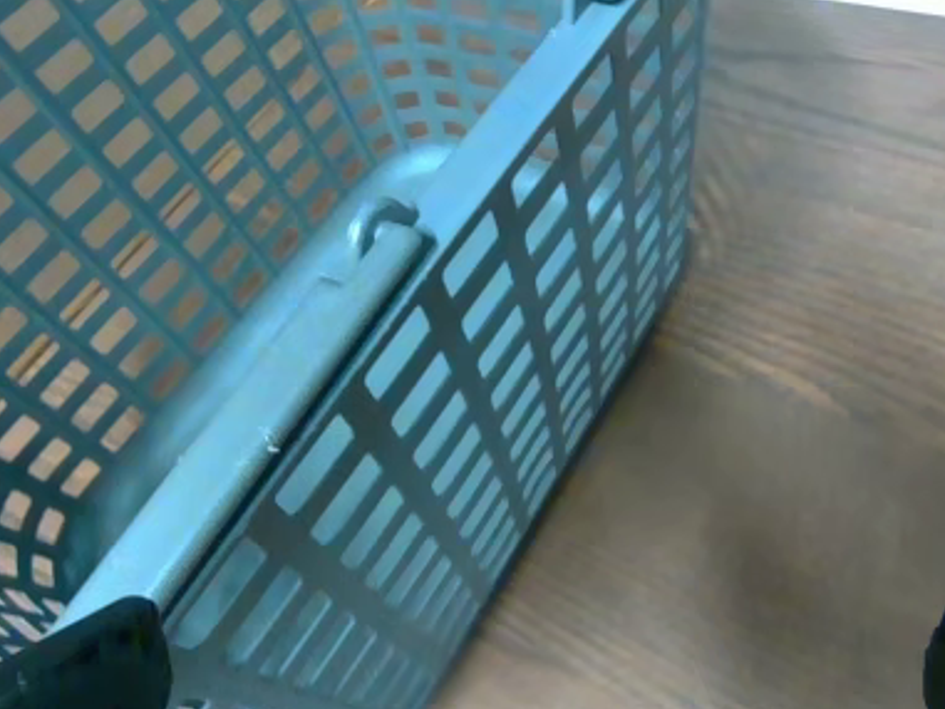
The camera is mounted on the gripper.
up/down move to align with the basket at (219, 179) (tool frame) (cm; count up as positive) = -3.7
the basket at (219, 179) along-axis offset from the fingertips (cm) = 38.2
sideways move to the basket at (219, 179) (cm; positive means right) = -18.3
